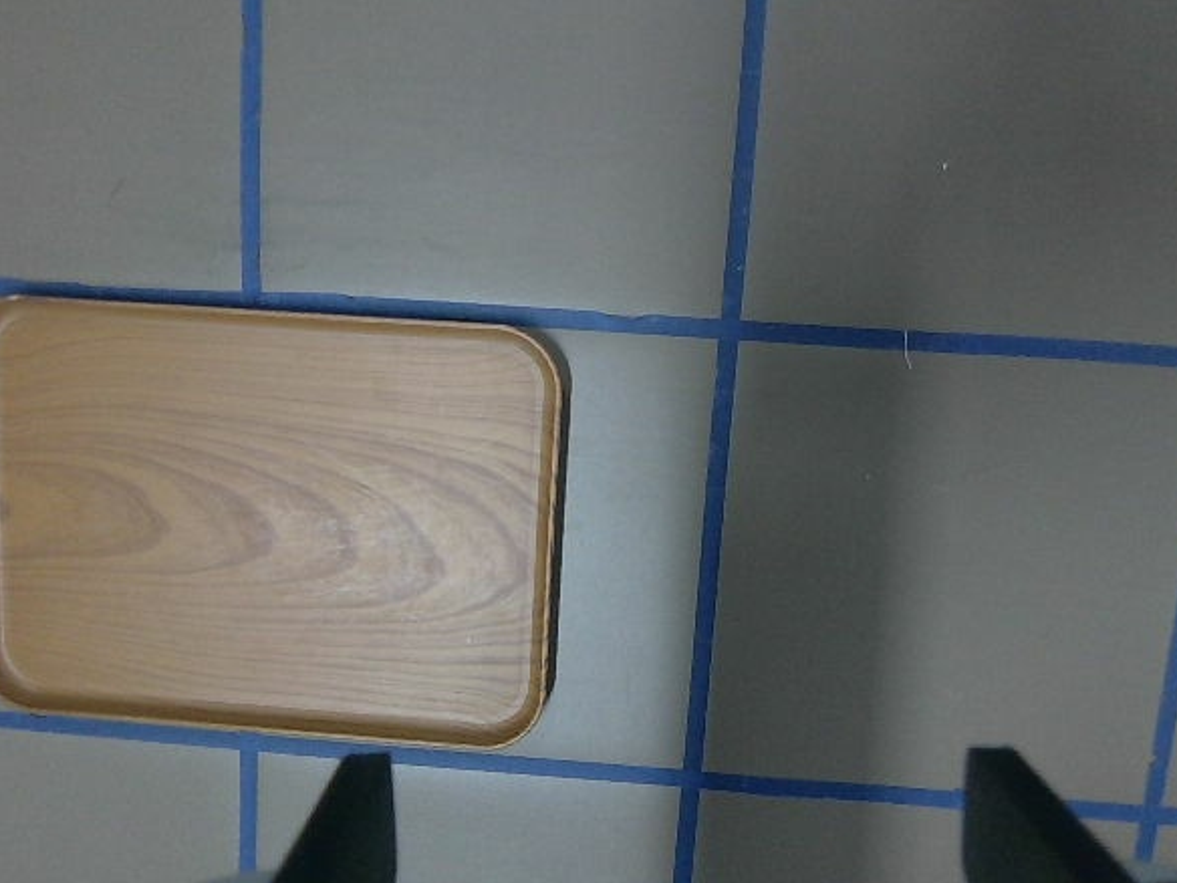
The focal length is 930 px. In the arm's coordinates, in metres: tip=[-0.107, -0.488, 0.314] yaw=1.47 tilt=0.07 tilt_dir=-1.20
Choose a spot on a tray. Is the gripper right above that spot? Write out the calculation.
Tray: pixel (275, 523)
Going straight down, the gripper lands at: (662, 463)
Error right in the picture ≈ -0.204 m
Error up in the picture ≈ -0.032 m
Picture right, in the arm's axes = (cos(yaw), sin(yaw)) = (cos(1.47), sin(1.47)) = (0.101, 0.995)
Picture up, in the arm's axes = (-sin(yaw), cos(yaw)) = (-0.995, 0.101)
Move = error right · picture right + error up · picture up = -0.204 · (0.101, 0.995) + (-0.032) · (-0.995, 0.101) = (0.011, -0.206) m
New position = tip + move = (-0.107, -0.488) + (0.011, -0.206) = (-0.096, -0.694) m
Length of the move = √(0.011² + (-0.206)²) = 0.206 m
Lined up (within 0.02 m)? 0.206 ≥ 0.02, so no
